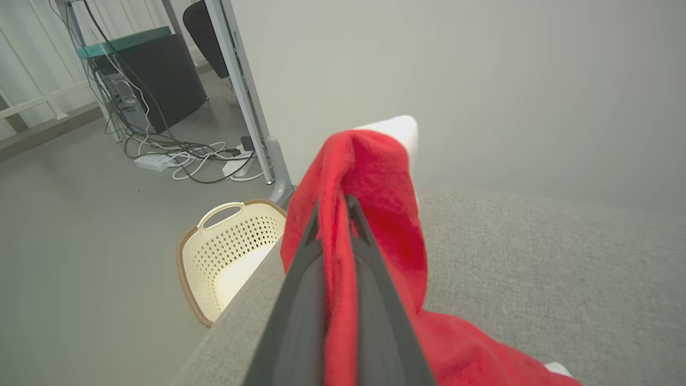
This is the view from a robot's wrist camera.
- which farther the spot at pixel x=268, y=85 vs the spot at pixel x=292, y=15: The spot at pixel x=268, y=85
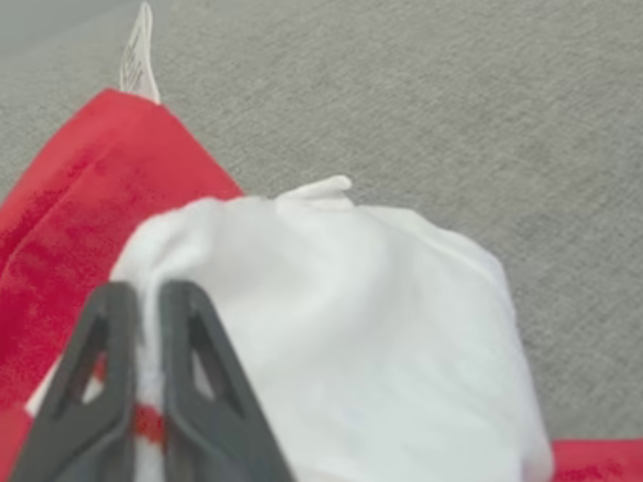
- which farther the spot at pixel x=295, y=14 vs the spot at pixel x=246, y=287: The spot at pixel x=295, y=14
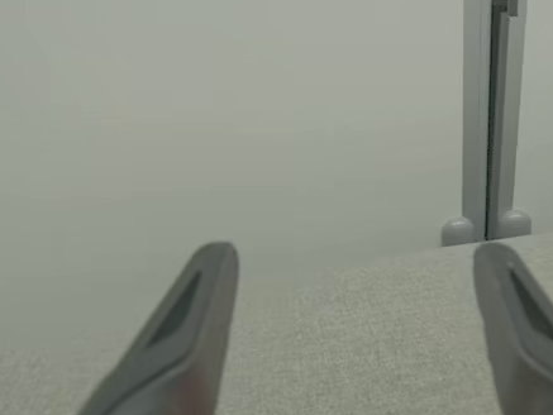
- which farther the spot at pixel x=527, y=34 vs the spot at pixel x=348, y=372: The spot at pixel x=527, y=34
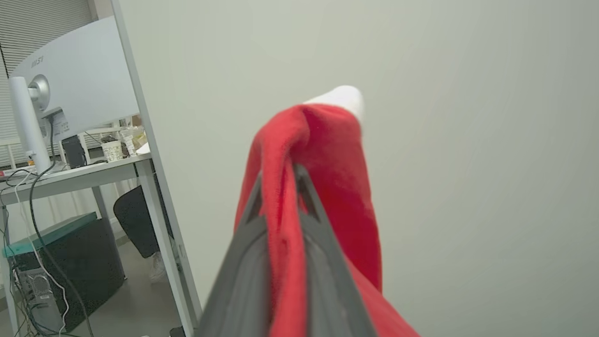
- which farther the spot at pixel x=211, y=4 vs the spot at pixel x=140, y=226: The spot at pixel x=140, y=226
